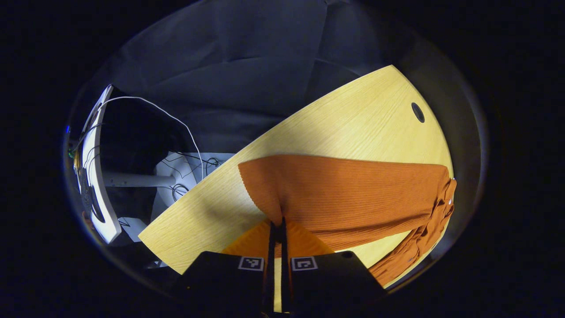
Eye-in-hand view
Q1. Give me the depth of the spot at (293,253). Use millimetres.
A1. 77

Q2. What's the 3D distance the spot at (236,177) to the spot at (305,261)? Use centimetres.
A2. 10.6

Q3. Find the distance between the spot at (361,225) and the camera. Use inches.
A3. 5.3

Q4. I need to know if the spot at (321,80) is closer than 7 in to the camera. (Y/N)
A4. N

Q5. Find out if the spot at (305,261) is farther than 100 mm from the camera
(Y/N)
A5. N

